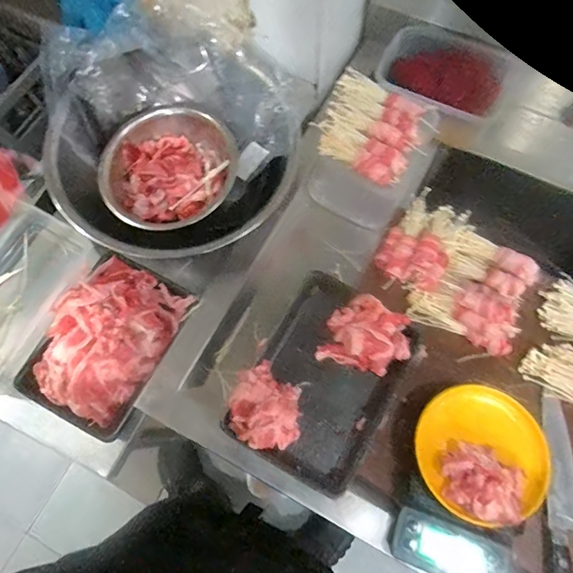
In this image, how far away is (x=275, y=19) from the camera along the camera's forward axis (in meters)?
0.609

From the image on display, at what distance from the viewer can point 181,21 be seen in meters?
0.611

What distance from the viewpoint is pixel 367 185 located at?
663mm

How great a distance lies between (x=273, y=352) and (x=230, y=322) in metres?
0.104

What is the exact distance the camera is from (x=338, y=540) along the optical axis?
46.97 inches

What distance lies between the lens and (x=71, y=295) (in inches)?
22.58

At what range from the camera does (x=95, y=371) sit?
0.544m

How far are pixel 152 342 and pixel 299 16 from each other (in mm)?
488

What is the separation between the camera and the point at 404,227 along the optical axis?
0.613 meters

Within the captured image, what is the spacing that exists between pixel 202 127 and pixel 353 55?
1.037ft

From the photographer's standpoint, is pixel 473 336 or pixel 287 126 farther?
pixel 287 126

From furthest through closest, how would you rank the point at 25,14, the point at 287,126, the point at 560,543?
the point at 25,14 > the point at 287,126 > the point at 560,543

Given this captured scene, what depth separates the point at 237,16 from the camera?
0.616m

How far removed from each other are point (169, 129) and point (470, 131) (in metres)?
0.478

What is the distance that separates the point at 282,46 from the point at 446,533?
67.9 centimetres

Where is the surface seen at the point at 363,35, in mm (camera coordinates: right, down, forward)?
(136, -442, 759)

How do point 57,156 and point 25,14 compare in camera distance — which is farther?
point 25,14

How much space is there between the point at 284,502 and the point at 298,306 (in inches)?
36.08

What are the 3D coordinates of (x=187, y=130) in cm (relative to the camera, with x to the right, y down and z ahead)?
(-15.6, -24.6, 67.9)

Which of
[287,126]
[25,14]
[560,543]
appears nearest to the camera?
[560,543]

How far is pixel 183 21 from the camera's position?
0.612 meters

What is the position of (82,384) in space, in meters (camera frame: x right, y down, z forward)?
(-0.259, 0.124, 0.544)

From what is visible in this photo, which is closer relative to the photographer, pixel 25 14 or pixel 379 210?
pixel 379 210
